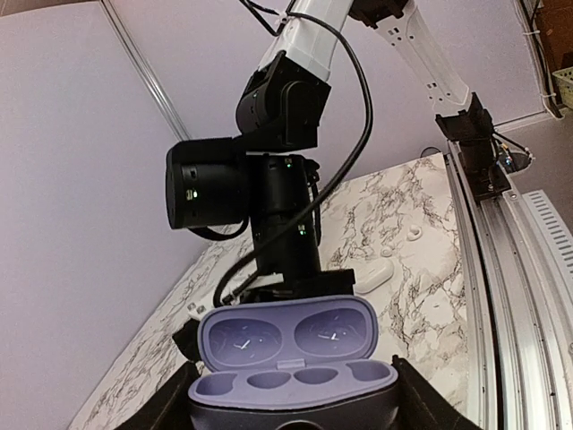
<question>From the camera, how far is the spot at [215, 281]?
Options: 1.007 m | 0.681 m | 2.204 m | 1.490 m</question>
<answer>0.681 m</answer>
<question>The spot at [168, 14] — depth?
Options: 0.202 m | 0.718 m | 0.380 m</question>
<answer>0.718 m</answer>
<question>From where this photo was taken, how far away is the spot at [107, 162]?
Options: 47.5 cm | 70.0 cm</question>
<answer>70.0 cm</answer>
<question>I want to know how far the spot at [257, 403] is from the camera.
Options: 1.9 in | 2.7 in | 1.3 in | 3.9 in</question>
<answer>2.7 in</answer>
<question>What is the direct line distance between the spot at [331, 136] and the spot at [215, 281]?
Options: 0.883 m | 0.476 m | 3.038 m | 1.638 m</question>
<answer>0.476 m</answer>
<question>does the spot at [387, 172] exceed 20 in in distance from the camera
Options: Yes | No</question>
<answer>Yes</answer>
